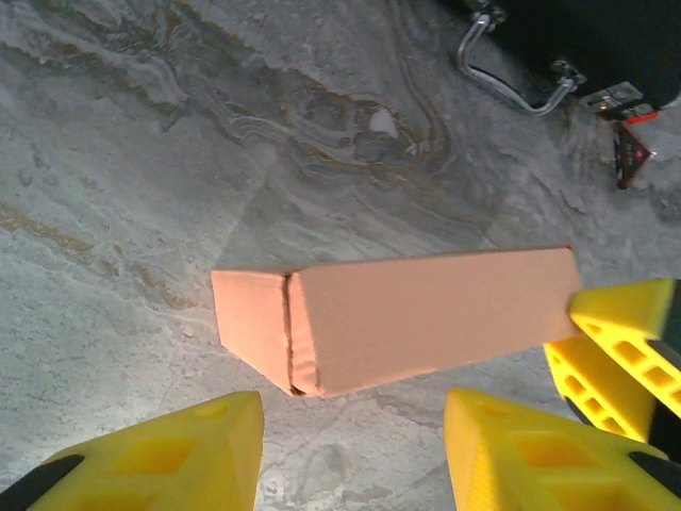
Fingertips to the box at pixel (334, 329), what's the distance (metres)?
0.043
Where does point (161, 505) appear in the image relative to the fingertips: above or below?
below
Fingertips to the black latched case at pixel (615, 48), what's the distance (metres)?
0.338
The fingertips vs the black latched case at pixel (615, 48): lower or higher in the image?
lower
